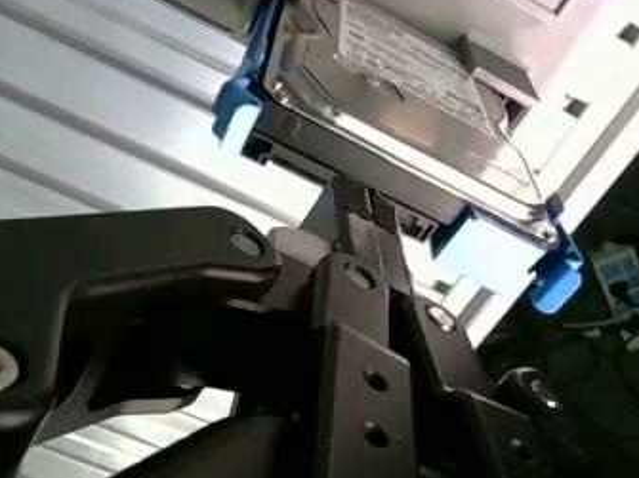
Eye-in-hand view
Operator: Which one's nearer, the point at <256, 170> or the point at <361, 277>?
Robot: The point at <361, 277>, I think.
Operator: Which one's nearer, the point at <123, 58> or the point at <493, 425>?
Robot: The point at <493, 425>, I think.
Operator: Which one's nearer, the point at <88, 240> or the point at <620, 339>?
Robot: The point at <88, 240>, I think.
